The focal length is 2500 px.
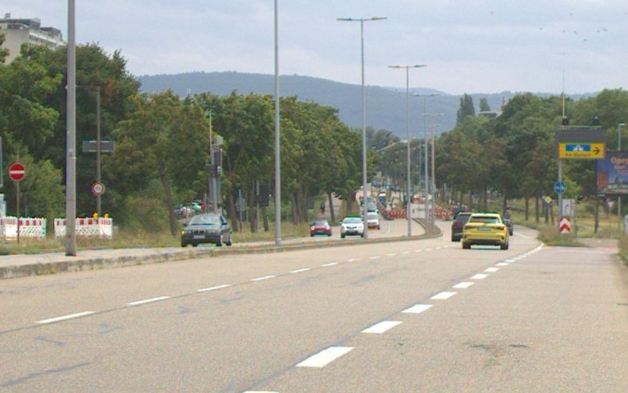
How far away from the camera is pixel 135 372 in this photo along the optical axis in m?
20.6

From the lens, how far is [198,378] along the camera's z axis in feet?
65.6

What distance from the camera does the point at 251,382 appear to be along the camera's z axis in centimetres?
2007

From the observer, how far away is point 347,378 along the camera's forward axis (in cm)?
2060

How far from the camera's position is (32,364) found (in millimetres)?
21307

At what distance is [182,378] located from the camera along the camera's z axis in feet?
65.5

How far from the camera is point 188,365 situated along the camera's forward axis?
851 inches

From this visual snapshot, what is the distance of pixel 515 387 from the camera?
20.1 metres

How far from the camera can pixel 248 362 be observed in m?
22.1
